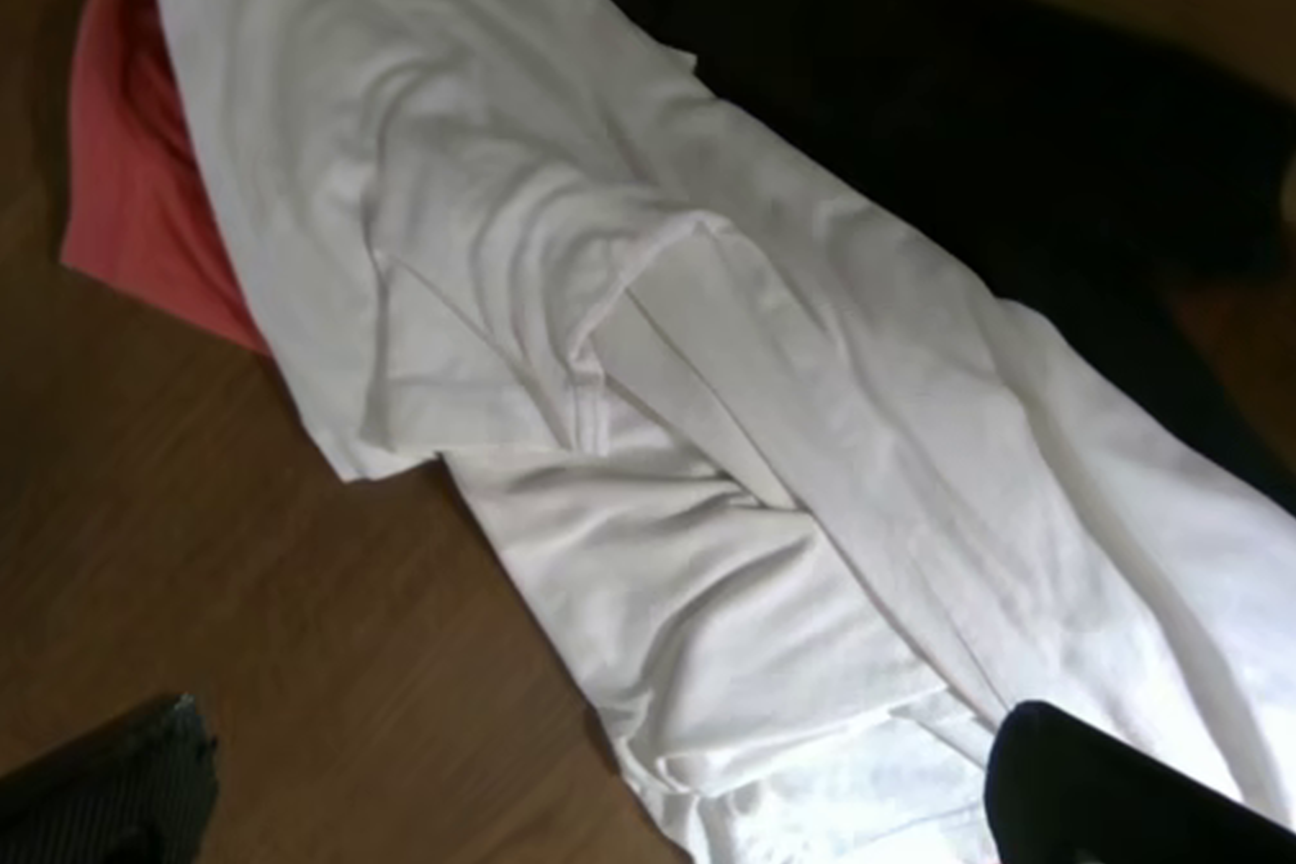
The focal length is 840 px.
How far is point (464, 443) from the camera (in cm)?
27.8
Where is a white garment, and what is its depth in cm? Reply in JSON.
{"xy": [855, 531], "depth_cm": 27.9}
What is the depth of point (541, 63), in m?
0.296
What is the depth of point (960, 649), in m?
0.284
